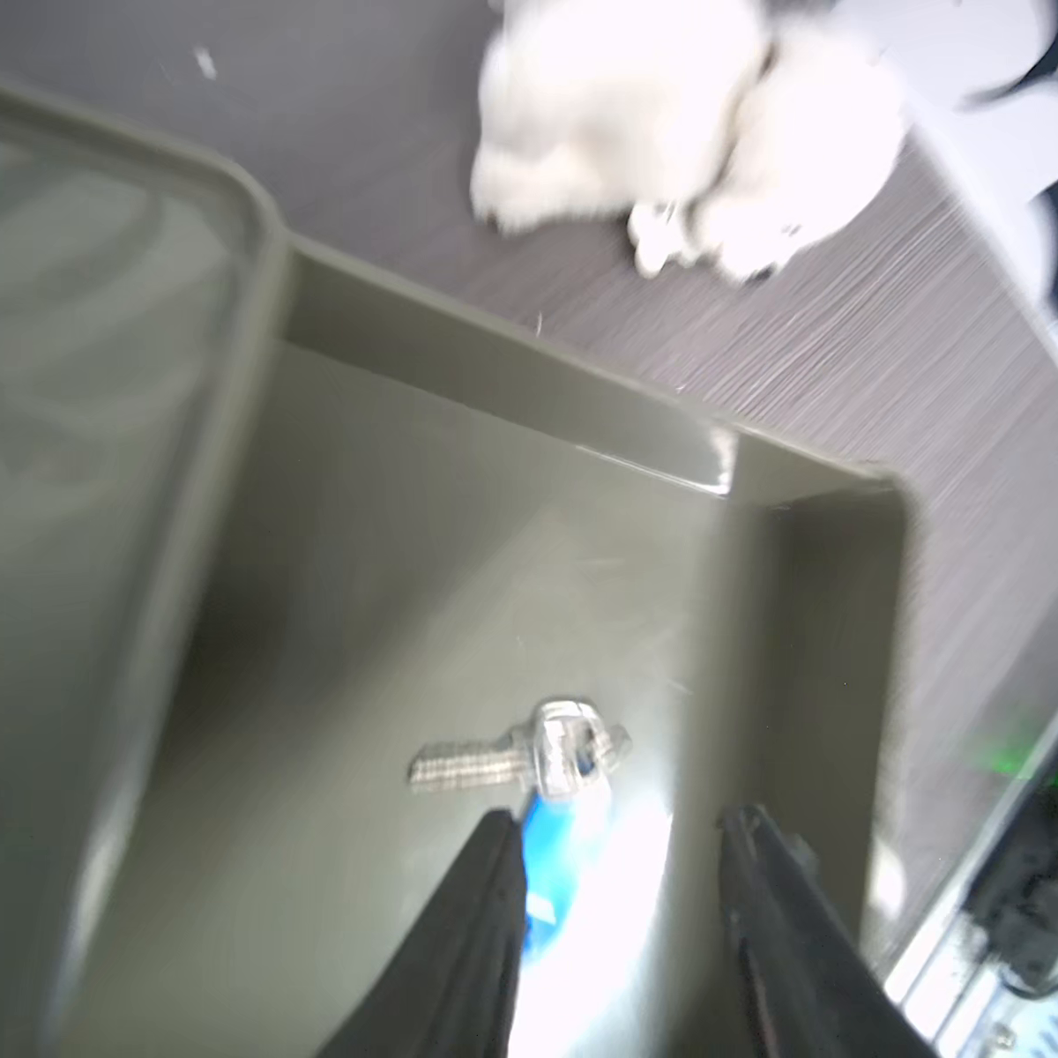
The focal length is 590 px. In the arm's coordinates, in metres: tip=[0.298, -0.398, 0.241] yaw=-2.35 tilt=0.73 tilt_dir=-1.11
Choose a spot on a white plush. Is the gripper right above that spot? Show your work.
White plush: pixel (611, 82)
Spot straight below the gripper: (538, 757)
Offset right in the image ≈ 0.031 m
Offset up in the image ≈ 0.257 m
Image right, in the arm's axes = (cos(yaw), sin(yaw)) = (cos(-2.35), sin(-2.35)) = (-0.703, -0.711)
Image up, in the arm's axes = (-sin(yaw), cos(yaw)) = (0.711, -0.703)
Move = offset right * image right + offset up * image up = 0.031 * (-0.703, -0.711) + 0.257 * (0.711, -0.703) = (0.161, -0.203) m
Target = tip + move = (0.298, -0.398) + (0.161, -0.203) = (0.459, -0.601) m
Distance to move = sqrt(0.161^2 + (-0.203)^2) = 0.259 m
Lined up (within 0.02 m)? 0.259 >= 0.02, so no
